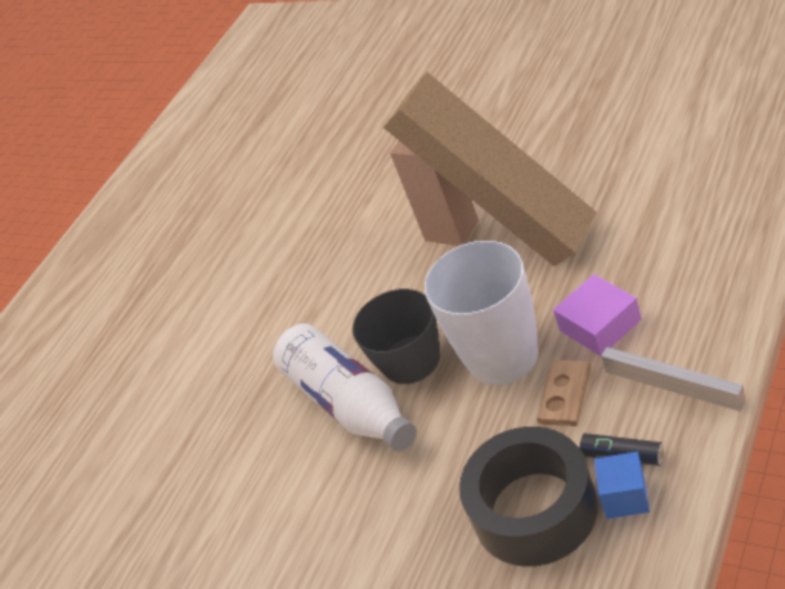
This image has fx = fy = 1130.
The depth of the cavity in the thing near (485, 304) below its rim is 109 millimeters.
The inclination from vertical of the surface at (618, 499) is 2 deg.
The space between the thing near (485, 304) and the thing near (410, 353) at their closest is 10 millimeters.
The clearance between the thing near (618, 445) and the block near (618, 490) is 8 millimeters.
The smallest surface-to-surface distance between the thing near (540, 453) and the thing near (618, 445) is 8 millimeters.
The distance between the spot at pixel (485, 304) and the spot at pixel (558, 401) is 129 millimeters.
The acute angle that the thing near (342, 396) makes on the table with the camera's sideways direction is 51 deg.
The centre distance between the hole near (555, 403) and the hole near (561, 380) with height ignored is 27 millimeters.
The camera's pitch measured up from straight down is 48 deg.
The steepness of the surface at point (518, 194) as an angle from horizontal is 49 deg.
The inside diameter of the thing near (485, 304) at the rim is 92 millimeters.
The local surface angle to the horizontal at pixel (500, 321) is 88 deg.
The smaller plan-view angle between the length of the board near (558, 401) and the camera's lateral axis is 73 deg.
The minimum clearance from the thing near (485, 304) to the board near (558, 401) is 17 millimeters.
